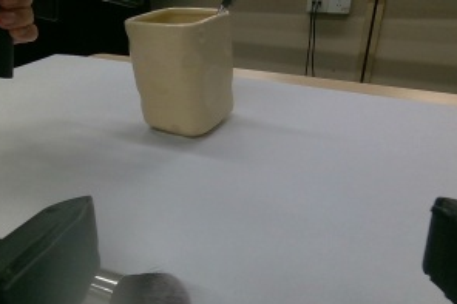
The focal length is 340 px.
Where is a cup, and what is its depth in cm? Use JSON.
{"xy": [181, 42], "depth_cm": 28.3}
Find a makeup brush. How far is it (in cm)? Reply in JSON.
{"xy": [148, 297], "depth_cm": 15.8}
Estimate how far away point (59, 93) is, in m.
0.48
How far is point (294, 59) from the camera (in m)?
1.52
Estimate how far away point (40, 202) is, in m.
0.27
